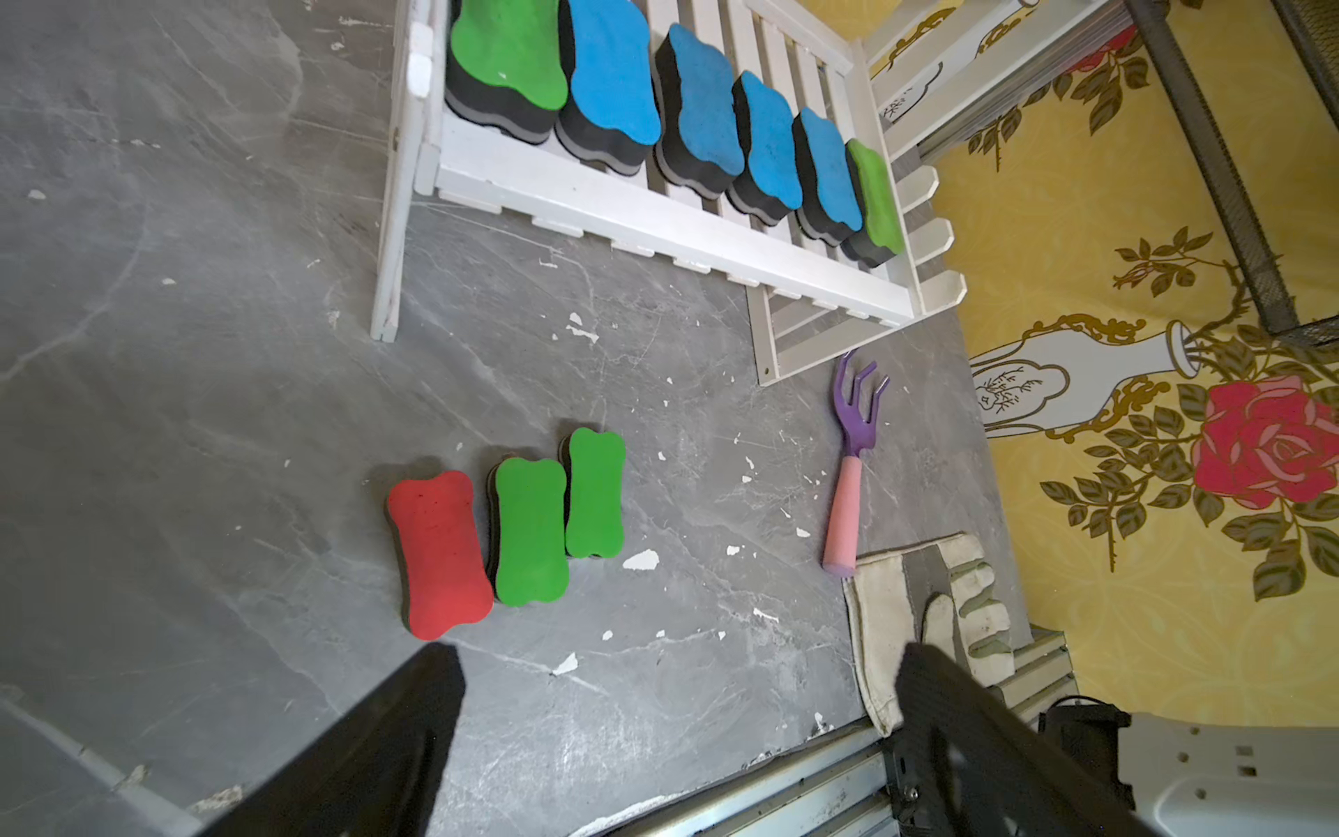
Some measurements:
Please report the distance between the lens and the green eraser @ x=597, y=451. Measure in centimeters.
It's roughly 28.7 cm from the lens.
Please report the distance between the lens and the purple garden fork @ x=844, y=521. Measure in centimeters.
It's roughly 40.1 cm from the lens.
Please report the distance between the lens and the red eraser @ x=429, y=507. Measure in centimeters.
It's roughly 22.8 cm from the lens.
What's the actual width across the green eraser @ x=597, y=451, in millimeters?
Something like 31 mm.
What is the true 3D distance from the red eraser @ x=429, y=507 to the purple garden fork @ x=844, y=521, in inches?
About 12.6 in.
